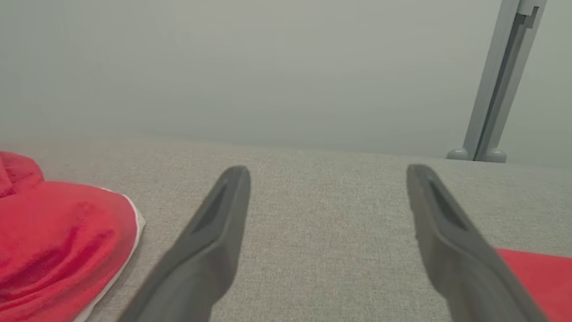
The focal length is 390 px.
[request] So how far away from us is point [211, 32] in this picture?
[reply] Looks like 636 mm.
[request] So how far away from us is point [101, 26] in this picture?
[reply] Looks like 644 mm.
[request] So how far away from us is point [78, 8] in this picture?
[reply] Looks like 632 mm.
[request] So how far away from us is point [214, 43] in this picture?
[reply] Looks like 646 mm.
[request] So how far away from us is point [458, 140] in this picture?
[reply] Looks like 697 mm.
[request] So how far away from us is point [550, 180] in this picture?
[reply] Looks like 379 mm.
